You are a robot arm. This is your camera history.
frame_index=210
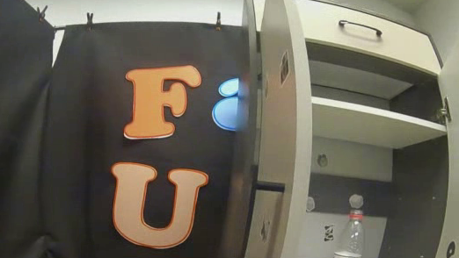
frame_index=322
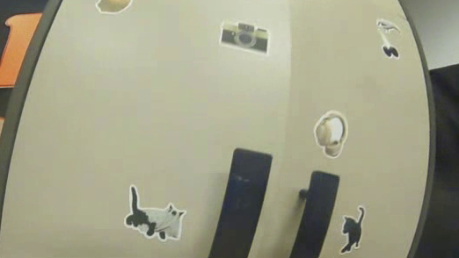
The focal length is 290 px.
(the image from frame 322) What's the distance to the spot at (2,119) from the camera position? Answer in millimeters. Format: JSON {"answer_mm": 567}
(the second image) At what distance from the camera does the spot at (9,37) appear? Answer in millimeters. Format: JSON {"answer_mm": 632}
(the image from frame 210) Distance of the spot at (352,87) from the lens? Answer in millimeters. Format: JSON {"answer_mm": 788}
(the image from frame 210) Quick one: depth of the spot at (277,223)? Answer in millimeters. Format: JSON {"answer_mm": 265}
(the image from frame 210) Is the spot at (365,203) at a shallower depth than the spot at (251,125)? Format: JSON {"answer": false}
